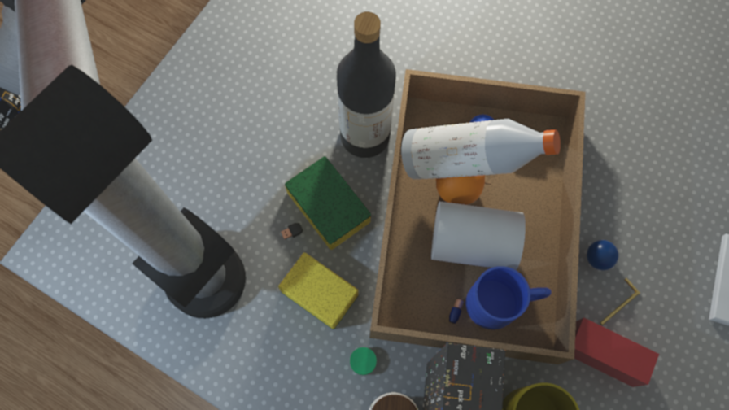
Operator: i need the depth for the cap located at (363, 360)
Use mm. A rough figure will do. Just the number.
Robot: 927
Operator: What depth would a depth sensor at the camera report for the block located at (613, 354) (mm)? A rough figure will do. Just the number.
Robot: 893
Operator: Relative to the camera, is the surface at (2, 137) nearer than the USB stick located at (292, 230)? Reply YES or NO.
Robot: YES
Operator: If I'm looking through this camera, how far away is the sponge located at (328, 202) (mm)? A rough figure will do. Just the number.
Robot: 973
